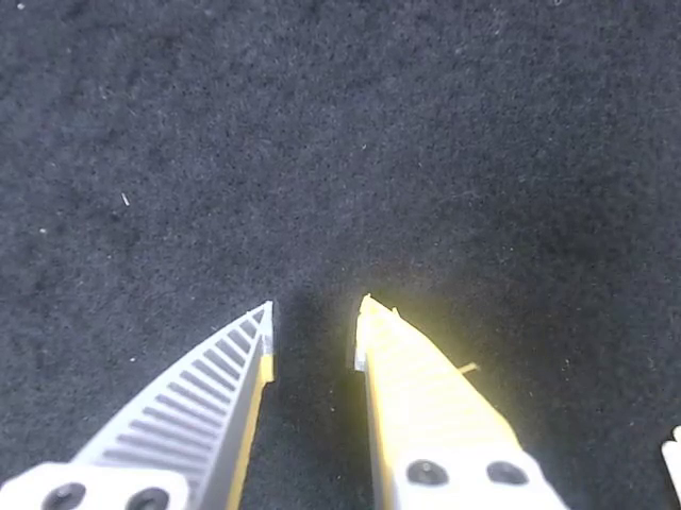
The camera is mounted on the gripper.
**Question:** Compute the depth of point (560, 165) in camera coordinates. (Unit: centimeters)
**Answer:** That's 14.1 centimeters.

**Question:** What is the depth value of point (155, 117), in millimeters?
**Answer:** Approximately 128 millimeters.

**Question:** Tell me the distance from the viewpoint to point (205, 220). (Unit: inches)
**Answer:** Its depth is about 5.1 inches.

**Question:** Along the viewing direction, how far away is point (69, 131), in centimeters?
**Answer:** I'd say 12.6 centimeters.

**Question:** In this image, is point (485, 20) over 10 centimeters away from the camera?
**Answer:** Yep.

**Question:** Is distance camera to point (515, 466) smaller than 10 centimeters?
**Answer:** Yep.

